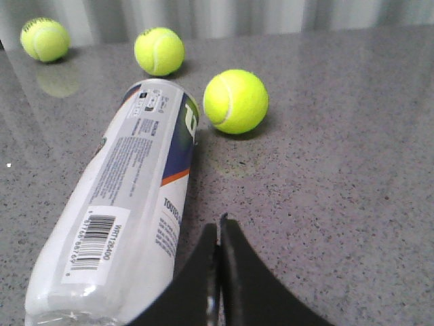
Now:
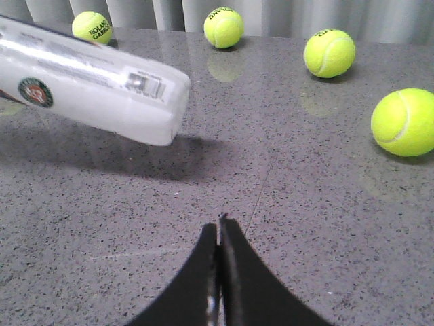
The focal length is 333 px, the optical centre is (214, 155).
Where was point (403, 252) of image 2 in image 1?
[249, 222]
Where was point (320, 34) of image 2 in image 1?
[145, 33]
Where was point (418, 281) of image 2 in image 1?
[265, 245]
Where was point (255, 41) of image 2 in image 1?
[87, 50]
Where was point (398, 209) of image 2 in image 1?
[240, 183]
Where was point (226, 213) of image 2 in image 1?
hidden
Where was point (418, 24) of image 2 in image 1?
[236, 17]
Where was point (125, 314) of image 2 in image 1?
out of view
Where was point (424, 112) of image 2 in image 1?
[242, 88]
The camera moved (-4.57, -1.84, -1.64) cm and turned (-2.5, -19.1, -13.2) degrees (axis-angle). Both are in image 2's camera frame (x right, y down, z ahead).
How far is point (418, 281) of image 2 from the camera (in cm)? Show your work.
Match in image 1: (265, 245)
Lens distortion: small
Without the rotation = (265, 245) rotated by (2.5, 19.1, 13.2) degrees = (363, 262)
Parallax in x = 363 - 418 = -55 px
Pixels from centre = 363 - 214 = 149 px
Depth = (focal length * move right - pixels from centre * move ahead) / parallax = (333 * (-4.57) - 149 * (-1.64)) / (-55) = (-1521.81 - (-244.36)) / (-55) = -1277.45 / (-55) = 23.2 cm
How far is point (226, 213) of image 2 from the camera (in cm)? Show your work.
Match in image 1: hidden, so can't triangulate
Estimated depth ≈ 29.8 cm
